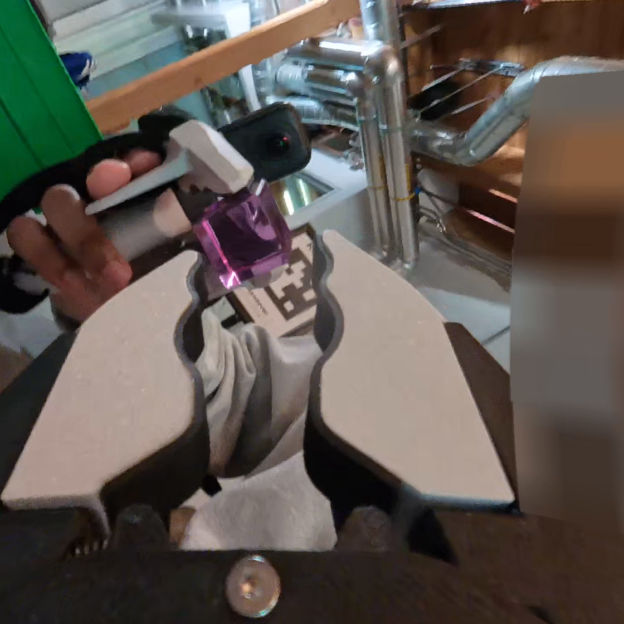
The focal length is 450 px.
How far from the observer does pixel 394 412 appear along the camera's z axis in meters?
0.079

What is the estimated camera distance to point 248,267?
144 mm

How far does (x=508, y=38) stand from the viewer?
2.933m

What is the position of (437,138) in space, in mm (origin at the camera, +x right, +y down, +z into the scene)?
(774, -1129, 2903)

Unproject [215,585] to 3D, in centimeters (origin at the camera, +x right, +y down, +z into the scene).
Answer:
(-1.1, 3.0, 5.2)

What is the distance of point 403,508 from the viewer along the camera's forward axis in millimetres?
68

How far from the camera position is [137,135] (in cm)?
18.1

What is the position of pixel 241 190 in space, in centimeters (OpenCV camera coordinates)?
(-2.5, -4.2, 14.6)

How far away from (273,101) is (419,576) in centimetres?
458.5

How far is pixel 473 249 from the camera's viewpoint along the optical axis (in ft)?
11.589

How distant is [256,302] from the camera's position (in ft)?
3.297

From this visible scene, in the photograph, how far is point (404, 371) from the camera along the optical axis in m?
0.087

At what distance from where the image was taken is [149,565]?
0.172 feet
